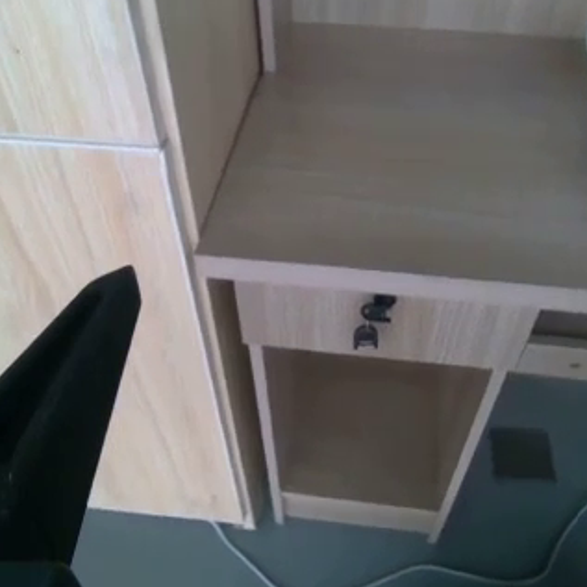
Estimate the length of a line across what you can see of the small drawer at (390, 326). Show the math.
Physical size ~ 28.7 cm
Endpoints: (238, 313), (522, 339)
Apparent size = sqrt((522 - 238)**2 + (339 - 313)**2) = 285 px
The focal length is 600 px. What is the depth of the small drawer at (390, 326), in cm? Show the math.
Depth = focal length * physical size / apparent size = 600 * 28.7 / 285 = 60.4 cm
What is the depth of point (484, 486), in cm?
114.9
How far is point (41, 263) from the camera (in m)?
0.598
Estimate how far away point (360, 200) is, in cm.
59.6
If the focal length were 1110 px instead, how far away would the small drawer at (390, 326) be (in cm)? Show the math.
Depth = focal length * physical size / apparent size = 1110 * 28.7 / 285 = 111.8 cm
